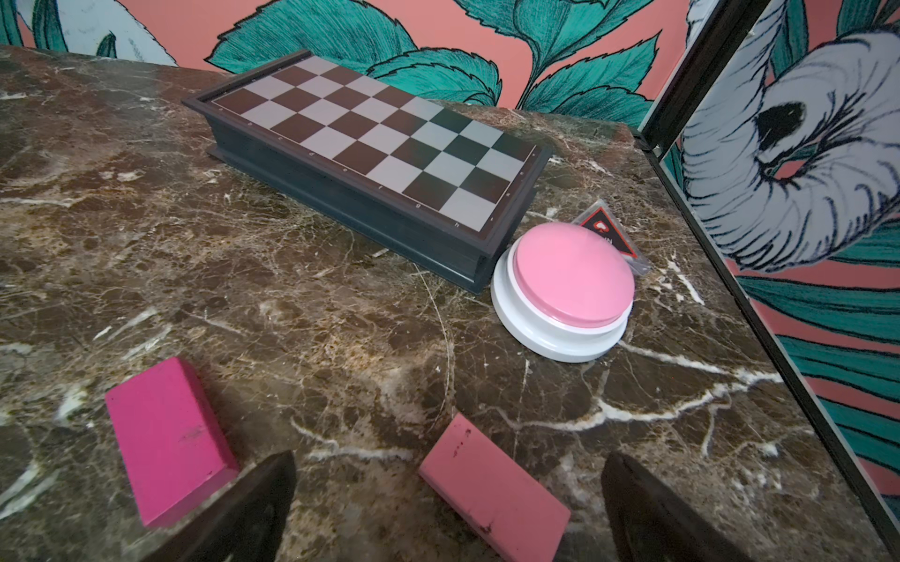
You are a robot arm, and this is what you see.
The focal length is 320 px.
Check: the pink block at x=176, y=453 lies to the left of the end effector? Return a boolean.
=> True
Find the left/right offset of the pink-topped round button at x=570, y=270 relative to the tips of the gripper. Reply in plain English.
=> Close to 7.0 cm to the right.
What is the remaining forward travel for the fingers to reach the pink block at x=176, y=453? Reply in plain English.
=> Approx. 2.4 cm.
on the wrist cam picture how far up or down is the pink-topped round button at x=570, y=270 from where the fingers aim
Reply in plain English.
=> 1.6 cm up relative to the gripper axis.
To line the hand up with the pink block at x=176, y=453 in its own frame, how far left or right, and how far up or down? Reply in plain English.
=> You'd move 11.1 cm to the left and 2.6 cm down.
